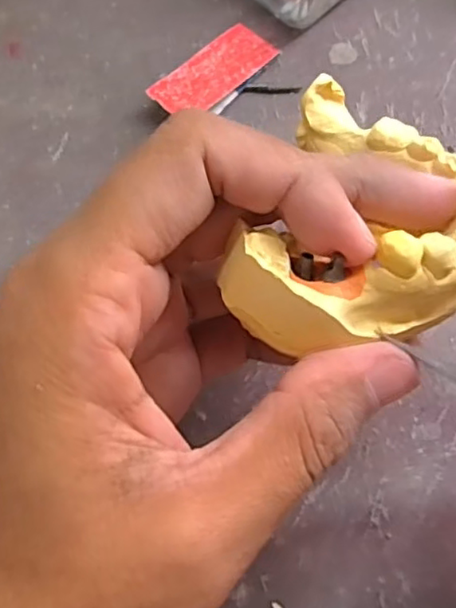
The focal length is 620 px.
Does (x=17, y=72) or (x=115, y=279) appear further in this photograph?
(x=17, y=72)

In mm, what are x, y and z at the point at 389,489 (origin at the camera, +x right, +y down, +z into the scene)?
(48, 53, 195)

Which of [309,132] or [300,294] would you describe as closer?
[300,294]

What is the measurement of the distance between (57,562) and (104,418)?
0.94 inches

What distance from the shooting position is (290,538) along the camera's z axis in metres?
0.19

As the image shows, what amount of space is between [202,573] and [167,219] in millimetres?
62

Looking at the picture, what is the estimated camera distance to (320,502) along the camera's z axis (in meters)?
0.19

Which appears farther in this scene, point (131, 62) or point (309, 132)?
point (131, 62)

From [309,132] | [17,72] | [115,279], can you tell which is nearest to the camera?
[115,279]

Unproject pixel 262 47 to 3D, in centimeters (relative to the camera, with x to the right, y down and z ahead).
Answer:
(1.4, -9.9, 22.4)

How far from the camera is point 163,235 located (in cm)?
11.6

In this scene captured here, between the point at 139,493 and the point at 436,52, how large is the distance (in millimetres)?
201

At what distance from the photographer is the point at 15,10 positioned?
22.4 centimetres

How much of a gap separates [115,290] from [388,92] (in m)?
0.16

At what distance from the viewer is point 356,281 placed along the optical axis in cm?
13.0

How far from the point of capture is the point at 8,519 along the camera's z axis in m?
0.12

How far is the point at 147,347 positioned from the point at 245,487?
42 mm

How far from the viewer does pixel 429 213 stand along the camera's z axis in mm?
134

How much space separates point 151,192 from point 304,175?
3.0 centimetres

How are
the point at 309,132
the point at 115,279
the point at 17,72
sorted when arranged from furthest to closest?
the point at 17,72 > the point at 309,132 > the point at 115,279

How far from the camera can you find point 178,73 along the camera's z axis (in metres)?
0.21

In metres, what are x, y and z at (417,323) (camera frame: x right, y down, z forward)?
(0.041, 0.003, 0.137)

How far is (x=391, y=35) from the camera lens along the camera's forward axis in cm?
23.3
